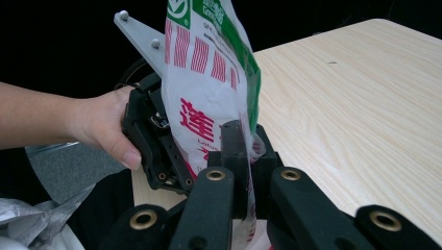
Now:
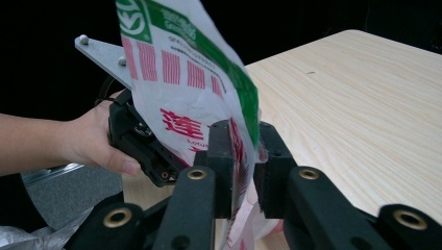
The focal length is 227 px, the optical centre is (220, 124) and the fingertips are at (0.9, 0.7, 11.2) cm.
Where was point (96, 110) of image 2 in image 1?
[116, 93]
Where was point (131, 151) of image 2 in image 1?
[139, 141]
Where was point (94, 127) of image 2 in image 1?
[109, 109]
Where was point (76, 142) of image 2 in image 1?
[87, 120]
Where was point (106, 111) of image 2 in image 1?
[126, 96]
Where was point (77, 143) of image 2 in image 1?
[88, 121]
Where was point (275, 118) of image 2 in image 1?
[292, 108]
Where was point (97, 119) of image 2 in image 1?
[114, 101]
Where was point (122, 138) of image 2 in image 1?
[134, 125]
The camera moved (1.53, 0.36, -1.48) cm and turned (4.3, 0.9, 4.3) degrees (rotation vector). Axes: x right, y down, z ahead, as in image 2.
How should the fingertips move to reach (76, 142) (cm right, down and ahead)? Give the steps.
Match in image 1: (87, 120)
Lens distortion: small
Without the rotation = (87, 120) rotated by (-4.3, -0.9, -4.3) degrees = (82, 147)
Disparity in x = 82 − 76 = 6 px, too small to triangulate
Estimated depth ≈ 22.8 cm
Right of the camera = (x − centre x) × depth / focal length = (76 − 220) × 22.8 / 227 = -14.5 cm
Down from the camera = (y − centre y) × depth / focal length = (142 − 124) × 22.8 / 227 = 1.8 cm
Offset = (right, down, depth) − fingertips = (-14.5, 1.8, 22.8) − (0.9, 0.7, 11.2) = (-15.4, 1.1, 11.6) cm
Between the fingers? no
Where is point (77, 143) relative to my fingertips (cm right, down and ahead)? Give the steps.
Match in image 1: (88, 121)
Lens distortion: small
Without the rotation = (88, 121) rotated by (-4.3, -0.9, -4.3) degrees = (84, 148)
Disparity in x = 84 − 77 = 7 px, too small to triangulate
Estimated depth ≈ 22.7 cm
Right of the camera = (x − centre x) × depth / focal length = (77 − 220) × 22.7 / 227 = -14.3 cm
Down from the camera = (y − centre y) × depth / focal length = (143 − 124) × 22.7 / 227 = 1.9 cm
Offset = (right, down, depth) − fingertips = (-14.3, 1.9, 22.7) − (0.9, 0.7, 11.2) = (-15.2, 1.2, 11.5) cm
Between the fingers? no
